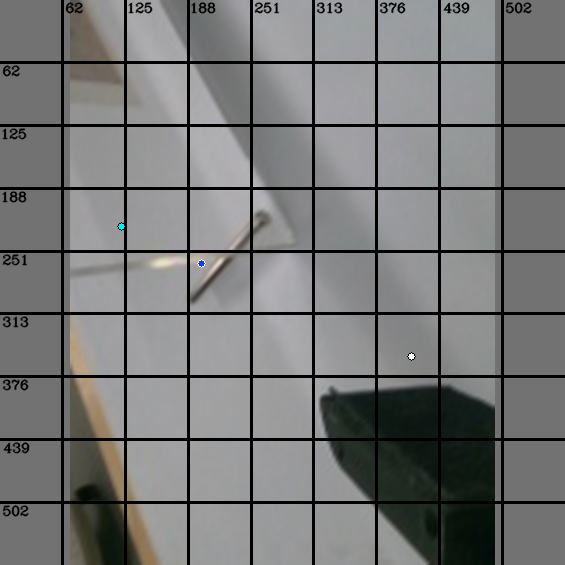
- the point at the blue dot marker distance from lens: 314mm
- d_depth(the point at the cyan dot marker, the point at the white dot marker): 144mm
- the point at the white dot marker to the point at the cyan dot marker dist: 219mm
